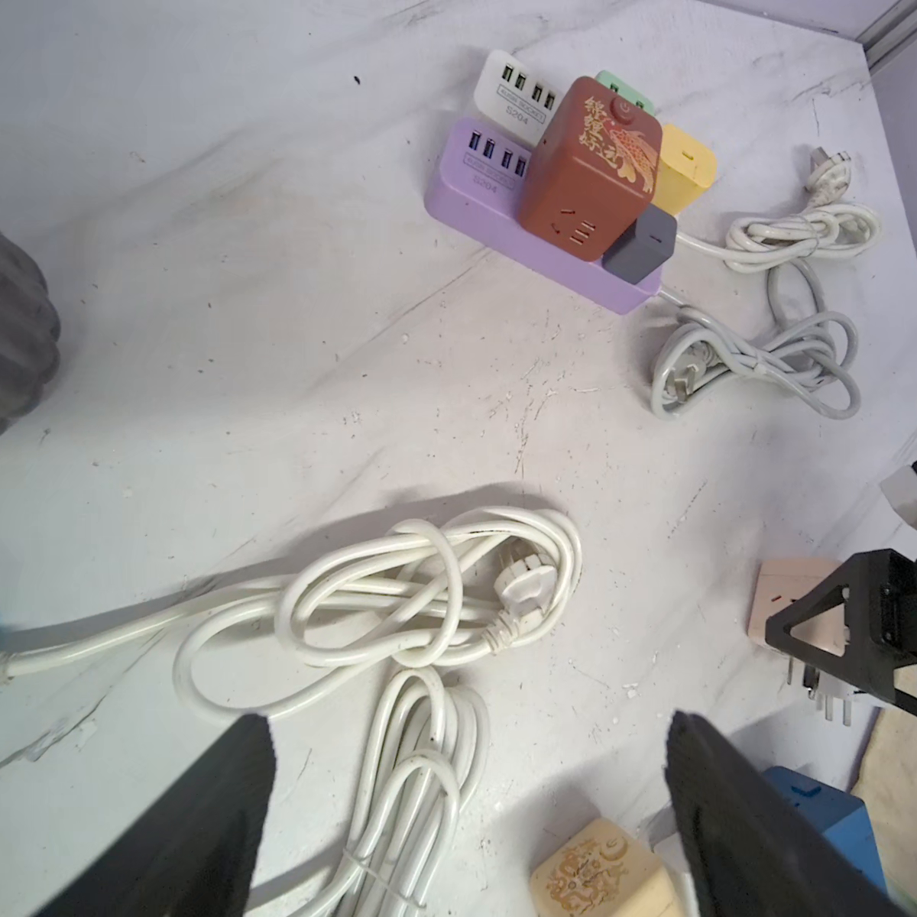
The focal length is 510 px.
Q: Checking alignment with the purple strip at (x=549, y=265): does the arm go left or right? Reply in plain English.
A: For the purple strip at (x=549, y=265), it's right.
Q: Along the line the hand is pointing, how far ahead of the fingertips does the purple strip at (x=549, y=265) lie? A rough figure will do. Reply in plain English.
A: The purple strip at (x=549, y=265): 29cm.
